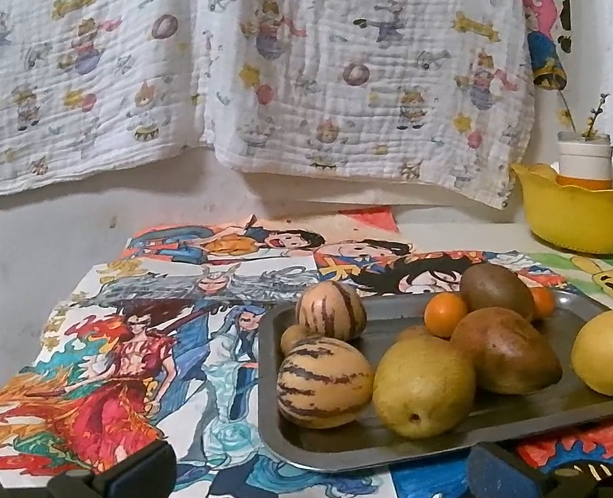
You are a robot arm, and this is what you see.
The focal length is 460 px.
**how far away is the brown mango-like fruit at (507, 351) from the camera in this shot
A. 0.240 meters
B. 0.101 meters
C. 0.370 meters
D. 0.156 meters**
A.

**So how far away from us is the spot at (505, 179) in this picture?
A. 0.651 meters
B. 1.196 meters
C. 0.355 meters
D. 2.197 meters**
A.

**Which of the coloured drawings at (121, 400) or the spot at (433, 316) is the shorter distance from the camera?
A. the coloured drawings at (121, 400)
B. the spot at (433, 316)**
A.

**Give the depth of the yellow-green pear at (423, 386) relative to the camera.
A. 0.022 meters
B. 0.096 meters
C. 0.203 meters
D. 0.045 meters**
C.

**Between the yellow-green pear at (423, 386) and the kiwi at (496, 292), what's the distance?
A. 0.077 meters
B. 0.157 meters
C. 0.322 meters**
B.

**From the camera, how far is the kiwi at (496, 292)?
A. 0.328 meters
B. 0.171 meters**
A.

